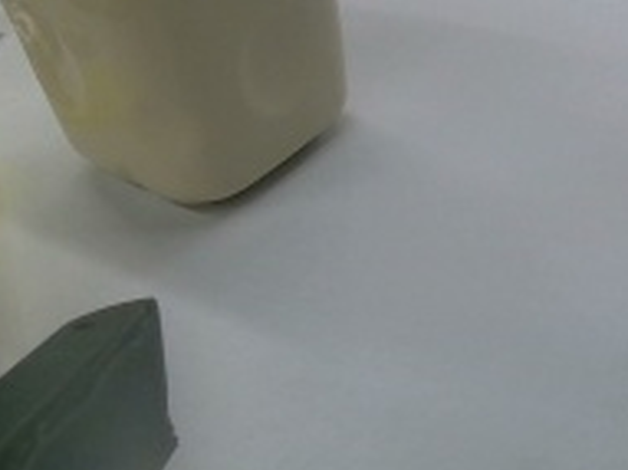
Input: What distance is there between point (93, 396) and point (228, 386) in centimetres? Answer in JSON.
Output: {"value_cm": 10.3}
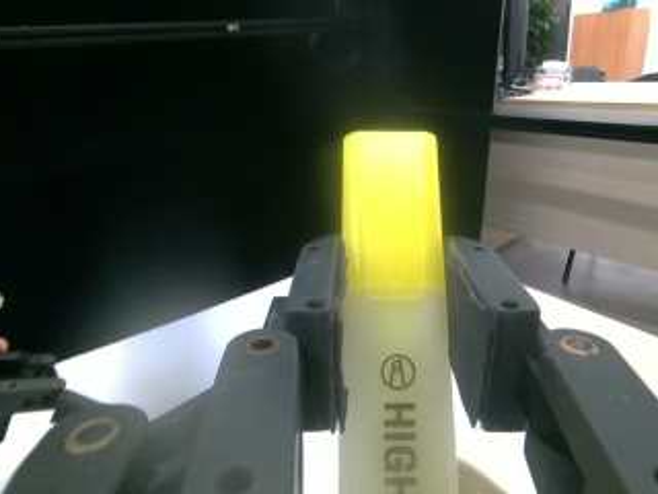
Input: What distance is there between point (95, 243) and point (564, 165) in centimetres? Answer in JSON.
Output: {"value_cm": 136.8}
